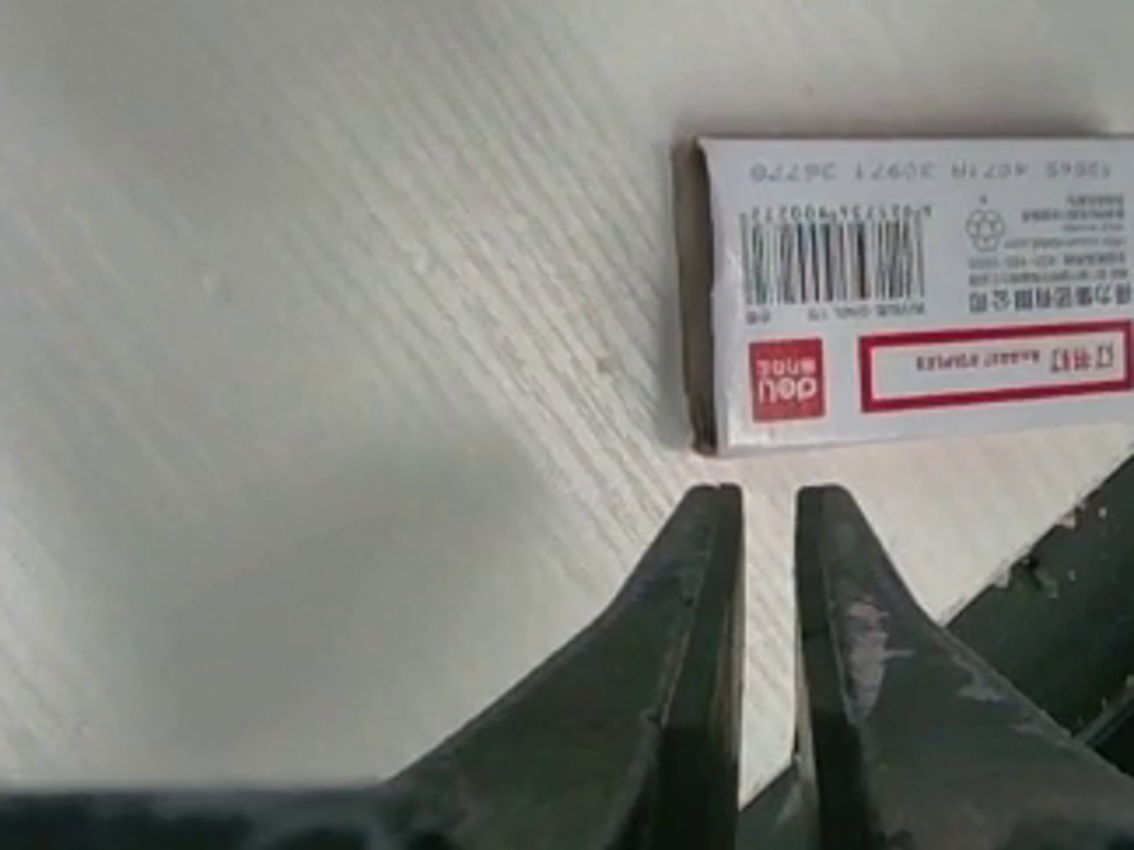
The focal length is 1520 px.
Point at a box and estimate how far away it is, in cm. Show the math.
Location: (922, 274)
Edges: (916, 140), (931, 434)
Size in pixels = √((931 - 916)² + (434 - 140)²) = 294 px
Actual size ≈ 3.8 cm
Depth = focal length × actual size / size in pixels = 1520 × 3.8 / 294 = 19.6 cm
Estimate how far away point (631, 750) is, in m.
0.084
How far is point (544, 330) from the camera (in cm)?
18.5
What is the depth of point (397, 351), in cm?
17.8
